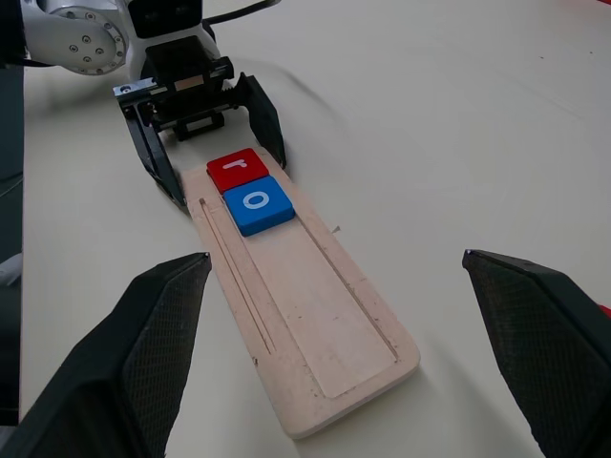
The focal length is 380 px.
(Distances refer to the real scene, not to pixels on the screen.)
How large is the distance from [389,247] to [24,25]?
30.7 cm

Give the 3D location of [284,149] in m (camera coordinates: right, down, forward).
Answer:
(-0.011, -0.052, 0.245)

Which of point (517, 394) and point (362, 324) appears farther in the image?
point (362, 324)

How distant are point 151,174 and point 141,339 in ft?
0.605

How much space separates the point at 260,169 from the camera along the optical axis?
0.753 feet

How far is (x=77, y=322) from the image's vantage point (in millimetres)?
183

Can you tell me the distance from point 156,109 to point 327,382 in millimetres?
205

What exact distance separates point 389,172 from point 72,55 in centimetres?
26.5

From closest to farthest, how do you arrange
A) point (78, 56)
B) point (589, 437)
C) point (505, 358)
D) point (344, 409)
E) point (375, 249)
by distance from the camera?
point (589, 437) < point (505, 358) < point (344, 409) < point (375, 249) < point (78, 56)

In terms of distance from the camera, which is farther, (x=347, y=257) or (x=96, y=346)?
(x=347, y=257)

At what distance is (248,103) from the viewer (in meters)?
0.265

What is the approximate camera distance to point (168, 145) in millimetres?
278

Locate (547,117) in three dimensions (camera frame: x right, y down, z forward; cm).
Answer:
(18.6, -8.4, 28.2)

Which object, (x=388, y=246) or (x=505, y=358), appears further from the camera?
(x=388, y=246)

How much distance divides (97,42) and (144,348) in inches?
12.32

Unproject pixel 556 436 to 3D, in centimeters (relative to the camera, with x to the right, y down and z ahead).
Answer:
(4.6, 3.7, 6.7)

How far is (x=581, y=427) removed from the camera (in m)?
0.060

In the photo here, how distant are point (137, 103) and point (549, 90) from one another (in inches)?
12.59

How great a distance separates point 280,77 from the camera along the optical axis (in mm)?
330

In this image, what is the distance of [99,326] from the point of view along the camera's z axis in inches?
2.54

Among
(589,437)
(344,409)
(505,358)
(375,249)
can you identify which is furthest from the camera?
(375,249)

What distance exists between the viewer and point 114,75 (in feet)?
1.154

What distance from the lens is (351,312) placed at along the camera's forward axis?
0.558 ft
